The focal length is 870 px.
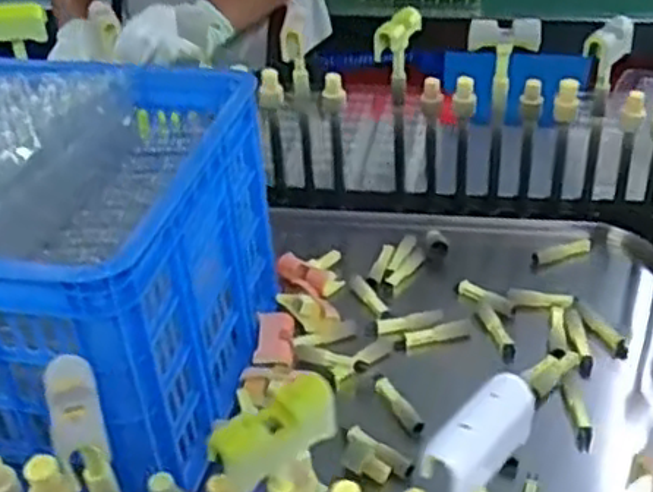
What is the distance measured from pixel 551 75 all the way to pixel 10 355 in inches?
25.04

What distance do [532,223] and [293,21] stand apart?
0.374 metres

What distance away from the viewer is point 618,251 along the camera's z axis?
98.9 cm

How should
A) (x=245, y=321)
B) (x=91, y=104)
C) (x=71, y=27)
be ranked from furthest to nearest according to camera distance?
(x=71, y=27) → (x=245, y=321) → (x=91, y=104)

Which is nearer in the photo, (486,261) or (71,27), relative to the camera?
(486,261)

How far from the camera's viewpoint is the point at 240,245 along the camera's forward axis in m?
0.850

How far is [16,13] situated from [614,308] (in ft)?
2.520

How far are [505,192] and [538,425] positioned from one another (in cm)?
35.2

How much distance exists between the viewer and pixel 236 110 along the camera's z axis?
792 mm

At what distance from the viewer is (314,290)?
3.150 ft

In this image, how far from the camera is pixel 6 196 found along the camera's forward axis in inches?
25.96

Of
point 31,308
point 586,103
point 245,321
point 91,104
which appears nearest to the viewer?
point 31,308

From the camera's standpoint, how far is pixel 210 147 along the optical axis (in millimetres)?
733

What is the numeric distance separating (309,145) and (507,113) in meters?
0.241

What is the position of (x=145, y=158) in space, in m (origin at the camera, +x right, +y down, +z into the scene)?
(-0.169, -0.081, 0.825)

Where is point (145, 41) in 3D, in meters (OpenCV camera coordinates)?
(-0.242, -0.273, 1.187)

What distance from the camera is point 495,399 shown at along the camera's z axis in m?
0.470

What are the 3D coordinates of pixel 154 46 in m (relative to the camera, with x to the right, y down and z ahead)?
(-0.231, -0.269, 1.192)

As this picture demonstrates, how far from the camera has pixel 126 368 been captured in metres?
0.636

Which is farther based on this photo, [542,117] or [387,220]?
[387,220]

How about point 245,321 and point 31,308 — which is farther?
point 245,321

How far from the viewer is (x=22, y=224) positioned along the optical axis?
681 millimetres

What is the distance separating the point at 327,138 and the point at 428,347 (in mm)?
308
